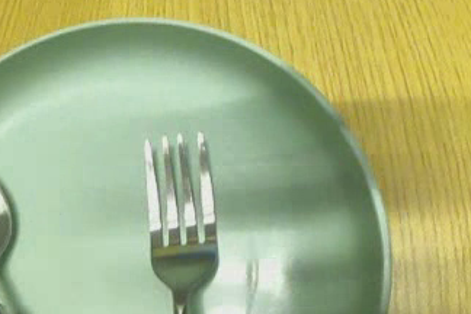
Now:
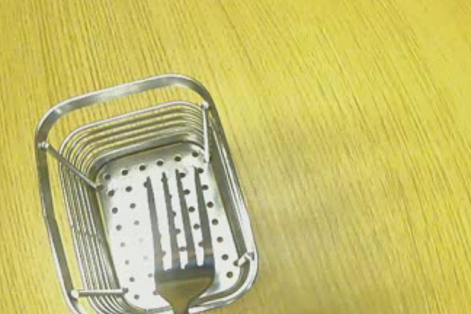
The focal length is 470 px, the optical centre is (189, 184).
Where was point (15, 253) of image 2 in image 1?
[470, 278]
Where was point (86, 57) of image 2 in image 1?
out of view
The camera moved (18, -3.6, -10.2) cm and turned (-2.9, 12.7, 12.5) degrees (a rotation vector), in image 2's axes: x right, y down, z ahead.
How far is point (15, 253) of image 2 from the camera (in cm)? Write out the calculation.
In image 1: (470, 278)
Lens distortion: too large to triangulate
Estimated depth ≈ 27.0 cm
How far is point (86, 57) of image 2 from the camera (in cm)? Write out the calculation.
In image 1: out of view, so can't triangulate
Estimated depth ≈ 30.2 cm
